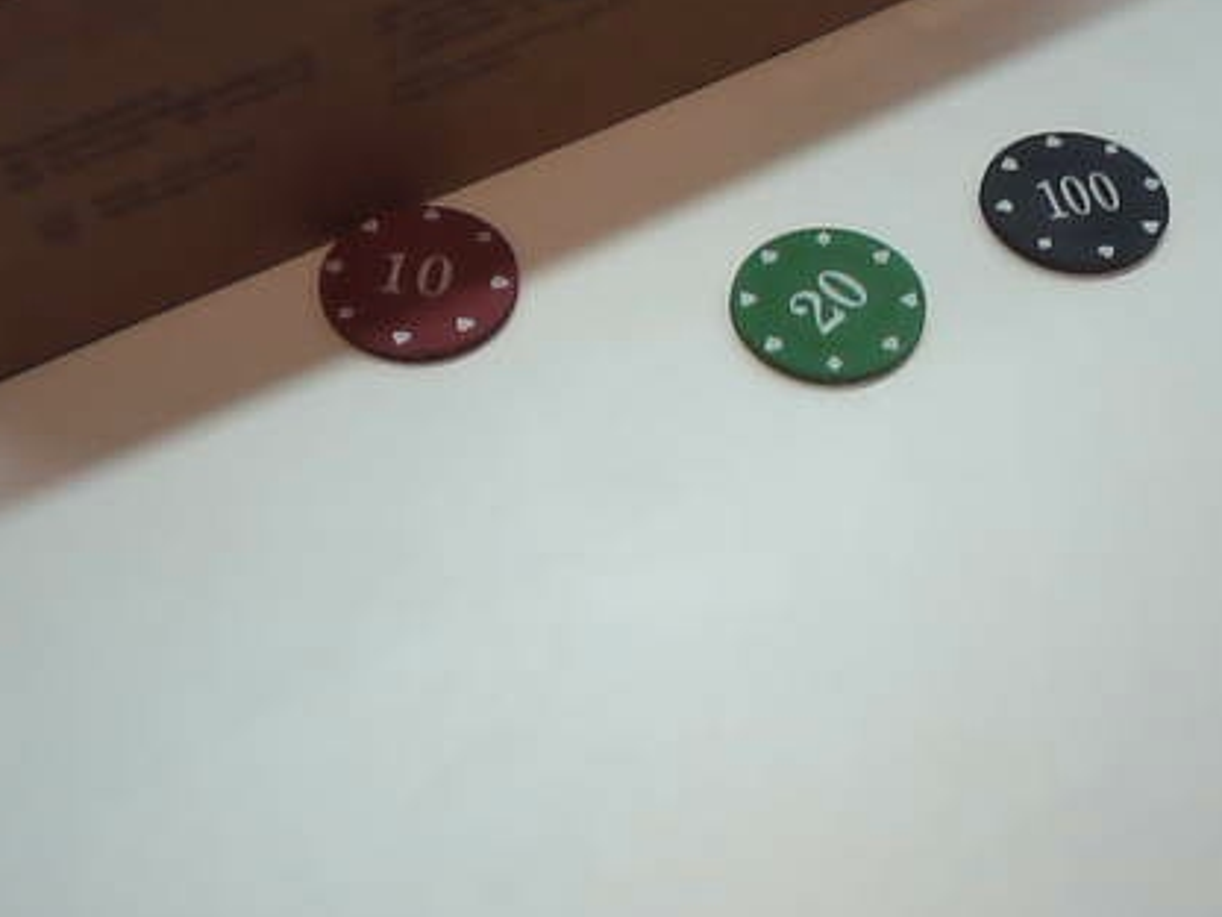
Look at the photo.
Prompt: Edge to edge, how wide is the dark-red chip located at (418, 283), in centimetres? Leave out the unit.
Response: 3.8

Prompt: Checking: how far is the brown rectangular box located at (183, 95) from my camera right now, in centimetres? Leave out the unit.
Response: 22.6

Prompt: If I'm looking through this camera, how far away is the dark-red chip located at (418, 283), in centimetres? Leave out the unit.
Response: 25.9

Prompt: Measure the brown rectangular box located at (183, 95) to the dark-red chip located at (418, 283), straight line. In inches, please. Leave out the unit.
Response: 2.0

